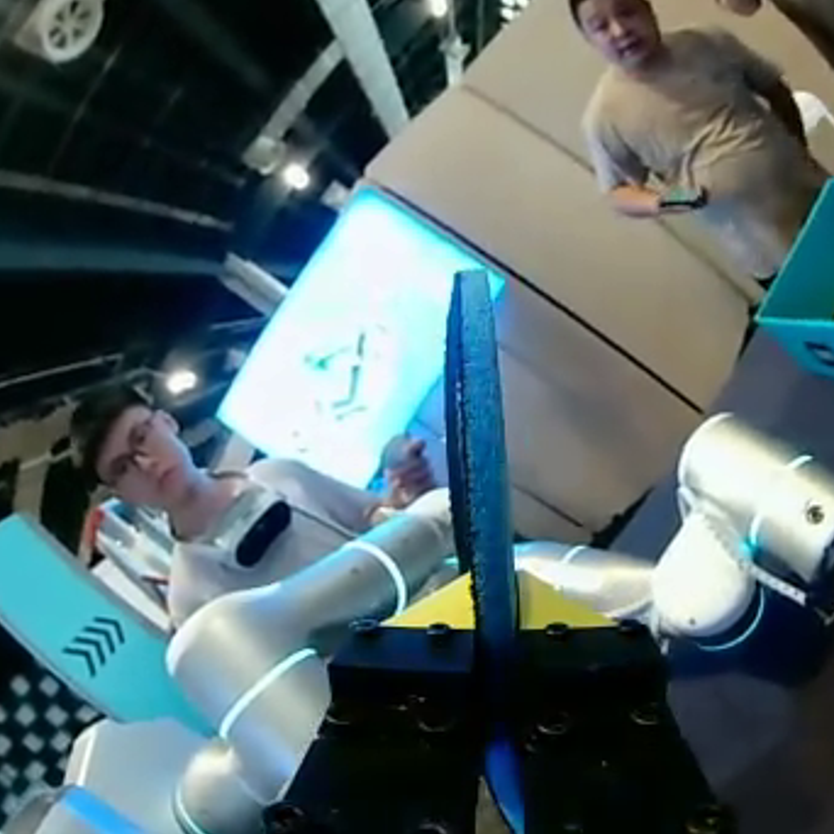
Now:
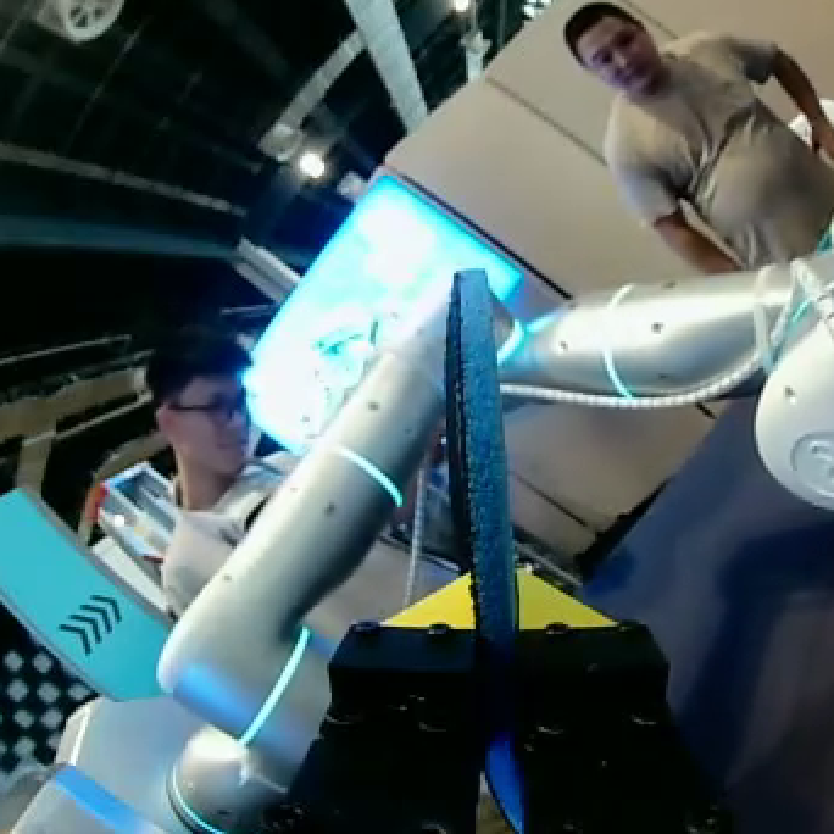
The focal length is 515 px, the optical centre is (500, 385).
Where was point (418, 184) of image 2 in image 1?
[397, 194]
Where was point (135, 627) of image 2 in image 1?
[138, 648]
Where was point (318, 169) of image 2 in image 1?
[302, 180]
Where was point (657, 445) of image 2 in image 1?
[648, 444]
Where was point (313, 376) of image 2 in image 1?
[303, 390]
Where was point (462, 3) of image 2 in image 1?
[439, 8]
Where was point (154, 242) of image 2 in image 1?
[142, 260]
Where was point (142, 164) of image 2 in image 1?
[126, 183]
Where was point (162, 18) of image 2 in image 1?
[140, 35]
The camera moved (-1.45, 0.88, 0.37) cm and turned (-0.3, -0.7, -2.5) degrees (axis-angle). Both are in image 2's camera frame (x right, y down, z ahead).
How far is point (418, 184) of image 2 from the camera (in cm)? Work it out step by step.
In image 1: (397, 194)
Lens distortion: too large to triangulate
Estimated depth ~ 183.9 cm
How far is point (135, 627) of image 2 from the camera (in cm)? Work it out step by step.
In image 1: (138, 648)
Lens distortion: too large to triangulate
Estimated depth ~ 182.5 cm
